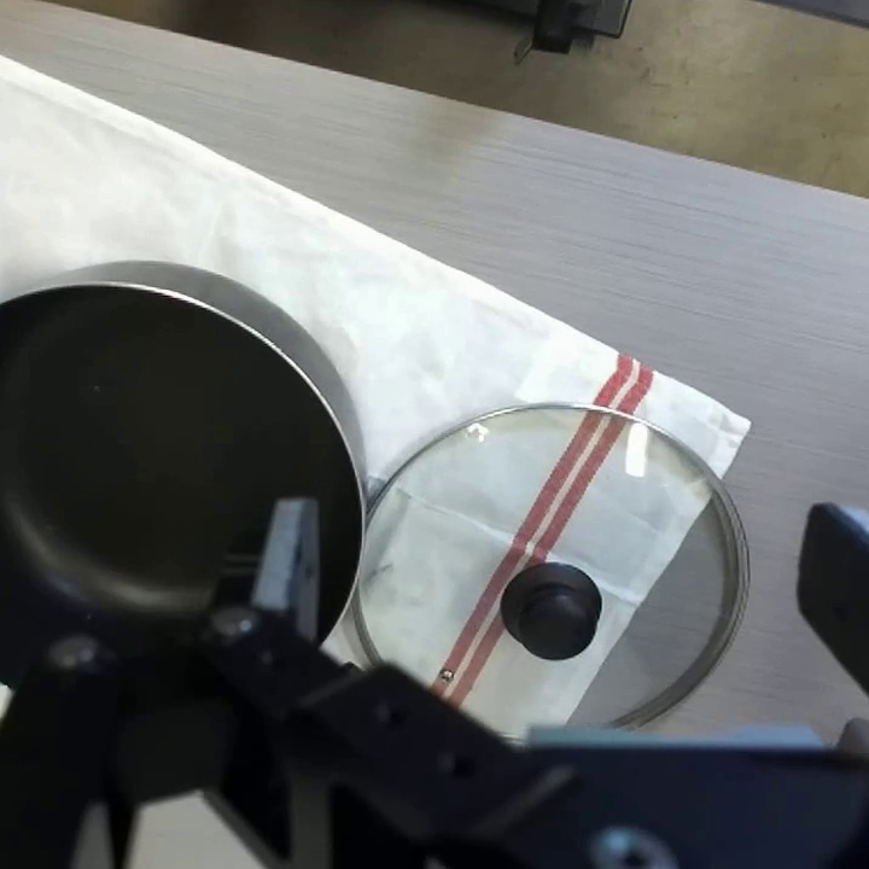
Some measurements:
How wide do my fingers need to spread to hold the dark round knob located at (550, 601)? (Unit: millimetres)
About 57 mm across.

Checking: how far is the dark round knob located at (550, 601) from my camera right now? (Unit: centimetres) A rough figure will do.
Close to 52 cm.

